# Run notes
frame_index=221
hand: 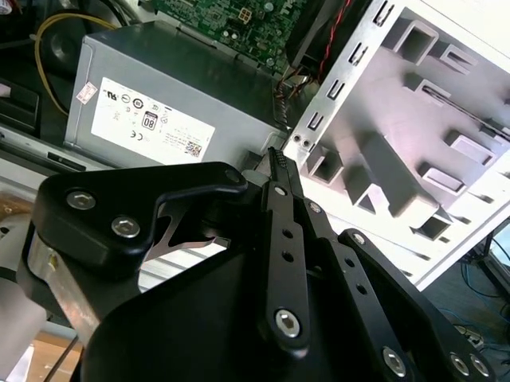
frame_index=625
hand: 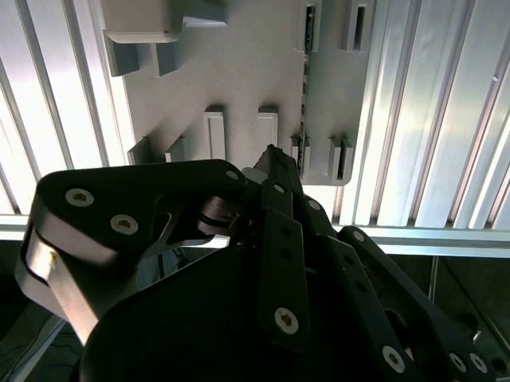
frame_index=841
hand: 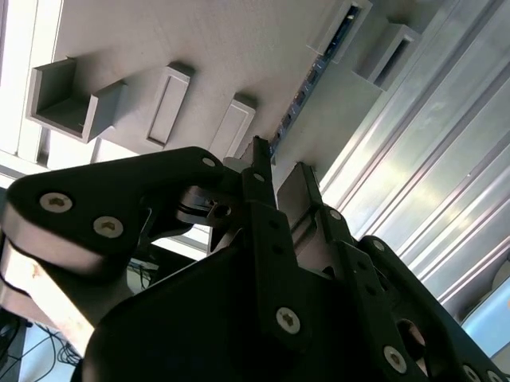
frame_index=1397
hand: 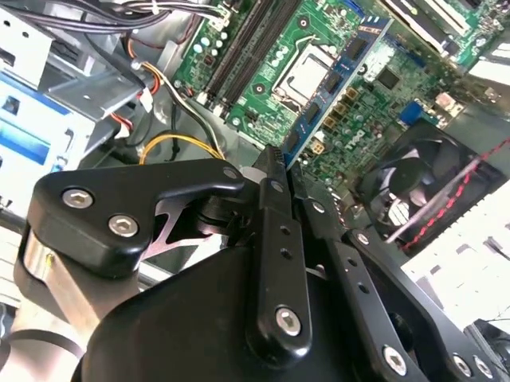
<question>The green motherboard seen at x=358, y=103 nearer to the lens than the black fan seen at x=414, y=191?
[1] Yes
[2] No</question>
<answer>2</answer>
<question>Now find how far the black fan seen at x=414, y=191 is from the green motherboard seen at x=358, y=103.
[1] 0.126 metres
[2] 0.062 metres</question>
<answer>1</answer>
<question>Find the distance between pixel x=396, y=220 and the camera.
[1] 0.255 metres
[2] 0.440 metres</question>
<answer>1</answer>
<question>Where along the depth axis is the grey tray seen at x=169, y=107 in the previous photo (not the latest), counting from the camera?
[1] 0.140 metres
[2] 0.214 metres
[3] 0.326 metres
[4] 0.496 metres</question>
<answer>2</answer>
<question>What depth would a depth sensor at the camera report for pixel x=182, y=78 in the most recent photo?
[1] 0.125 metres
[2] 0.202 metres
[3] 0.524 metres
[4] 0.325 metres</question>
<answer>4</answer>
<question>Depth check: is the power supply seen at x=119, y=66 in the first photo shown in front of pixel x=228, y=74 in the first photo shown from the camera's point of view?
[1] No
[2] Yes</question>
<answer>2</answer>
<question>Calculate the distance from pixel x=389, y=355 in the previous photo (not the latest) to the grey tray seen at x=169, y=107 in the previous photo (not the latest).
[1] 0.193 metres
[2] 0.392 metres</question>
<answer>1</answer>
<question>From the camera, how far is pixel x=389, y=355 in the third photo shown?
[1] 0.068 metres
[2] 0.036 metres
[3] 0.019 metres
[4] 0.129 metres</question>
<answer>1</answer>
